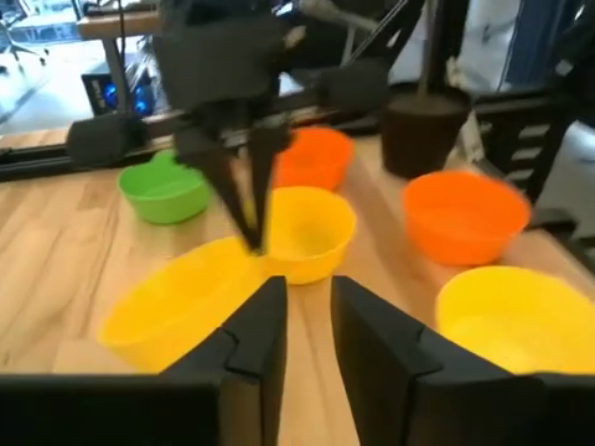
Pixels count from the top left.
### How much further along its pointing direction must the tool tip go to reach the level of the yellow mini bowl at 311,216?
32.7 centimeters ahead.

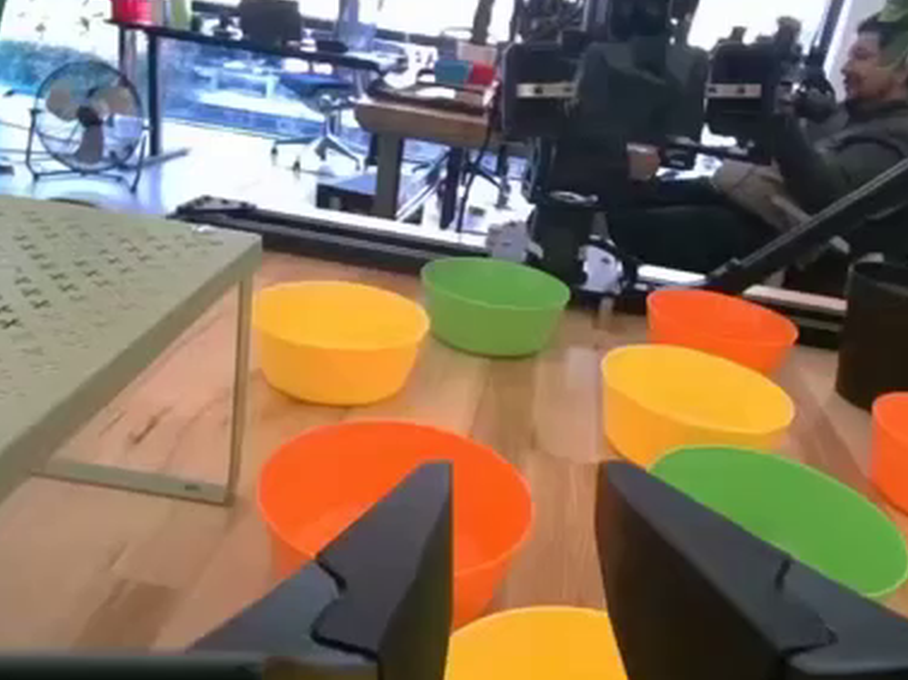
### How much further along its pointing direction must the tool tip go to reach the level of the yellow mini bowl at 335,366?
34.9 centimeters ahead.

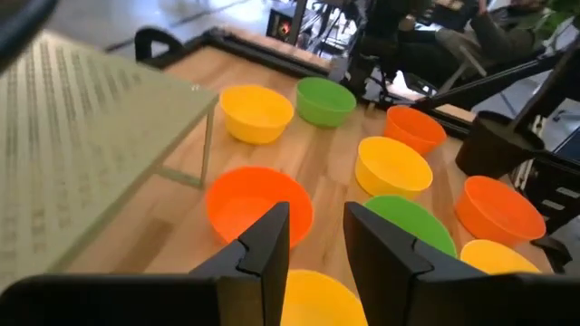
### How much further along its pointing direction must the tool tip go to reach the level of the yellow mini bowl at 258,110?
42.6 centimeters ahead.

